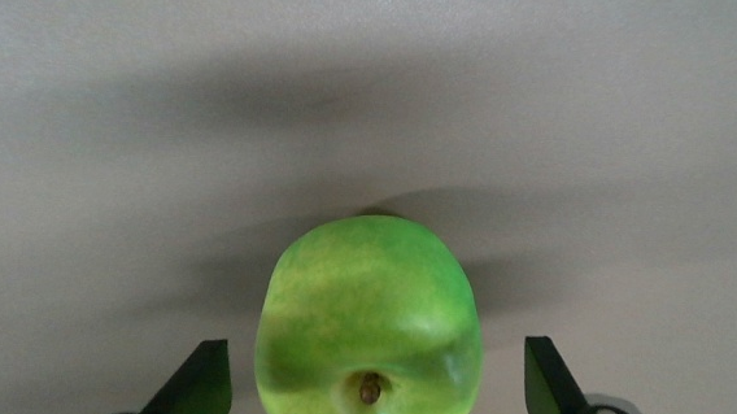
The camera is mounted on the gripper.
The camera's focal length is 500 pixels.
Q1. State the distance between the gripper fingertips and the apple seen at (369, 352). No need to be exact. Reply in plain English.
A1. Distance from the fingertips to the apple seen at (369, 352): 1 centimetre.

